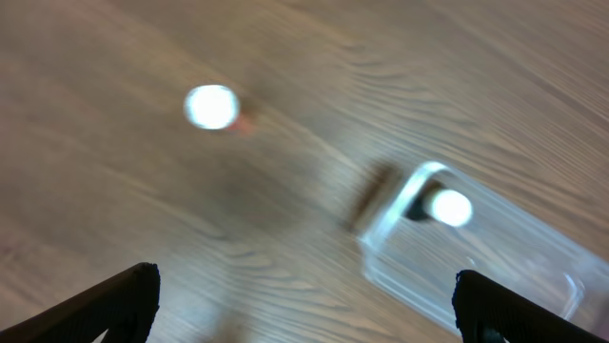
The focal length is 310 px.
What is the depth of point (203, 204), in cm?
37.4
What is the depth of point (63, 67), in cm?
36.0
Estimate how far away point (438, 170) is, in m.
0.39
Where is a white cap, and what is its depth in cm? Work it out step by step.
Pixel: (212, 101)
Edge pixels: (212, 85), (212, 129)
Size in the image = 129 - 85 = 44 px
Real size ≈ 3.3 cm
Distance = focal length * real size / size in the image = 310 * 3.3 / 44 = 23.2 cm
